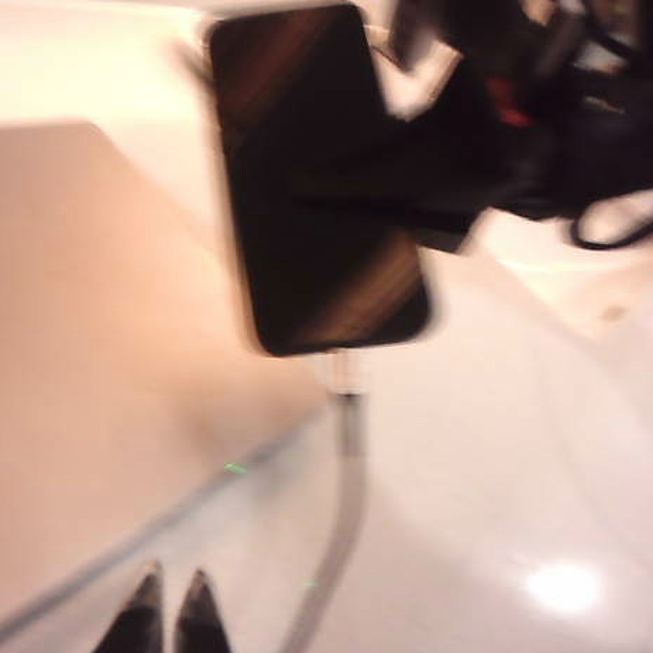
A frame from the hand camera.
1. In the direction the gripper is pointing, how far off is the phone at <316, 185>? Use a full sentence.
Only counting the approach direction, the phone at <316, 185> is forward of the fingertip plane by 19.2 cm.
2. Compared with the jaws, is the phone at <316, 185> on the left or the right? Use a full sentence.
For alignment with the phone at <316, 185>, the direction of travel is right.
